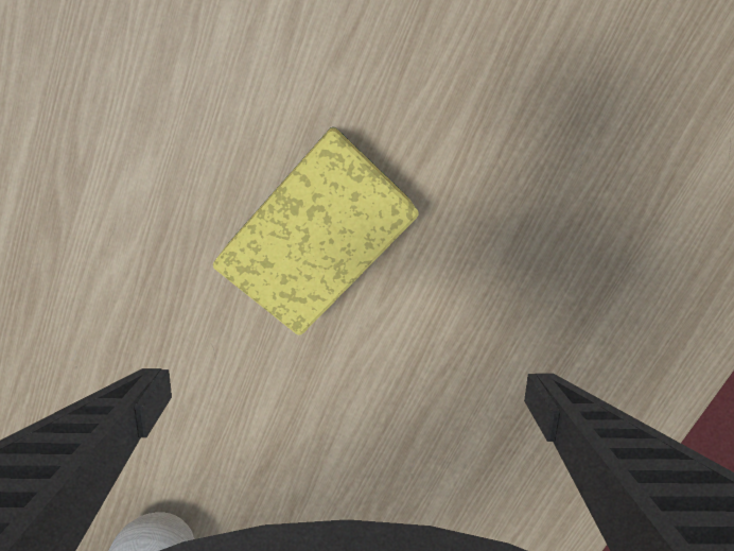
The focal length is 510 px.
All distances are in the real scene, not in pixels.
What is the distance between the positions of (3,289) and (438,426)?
0.952ft

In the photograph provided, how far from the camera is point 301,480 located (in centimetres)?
36.4

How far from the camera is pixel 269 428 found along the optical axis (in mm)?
348

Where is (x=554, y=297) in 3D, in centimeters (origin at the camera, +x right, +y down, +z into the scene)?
(12.0, 1.4, 32.7)

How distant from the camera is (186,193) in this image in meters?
0.292

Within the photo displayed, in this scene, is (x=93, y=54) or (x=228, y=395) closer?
(x=93, y=54)

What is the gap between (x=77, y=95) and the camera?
27.2 centimetres

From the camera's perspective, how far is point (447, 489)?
1.226 feet

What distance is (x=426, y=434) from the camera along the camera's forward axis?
35.7 centimetres

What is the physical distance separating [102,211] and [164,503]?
0.698ft

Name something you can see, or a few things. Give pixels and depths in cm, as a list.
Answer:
- sponge [316,233]: 26.3 cm
- ball [149,535]: 32.9 cm

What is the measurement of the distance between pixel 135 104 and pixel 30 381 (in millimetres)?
192

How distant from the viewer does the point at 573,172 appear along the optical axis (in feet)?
0.986

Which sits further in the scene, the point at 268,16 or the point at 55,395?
the point at 55,395

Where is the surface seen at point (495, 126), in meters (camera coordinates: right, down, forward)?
(0.073, -0.085, 0.289)

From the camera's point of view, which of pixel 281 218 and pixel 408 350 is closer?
pixel 281 218

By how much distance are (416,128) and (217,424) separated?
232 mm

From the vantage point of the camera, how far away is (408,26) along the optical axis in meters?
0.270
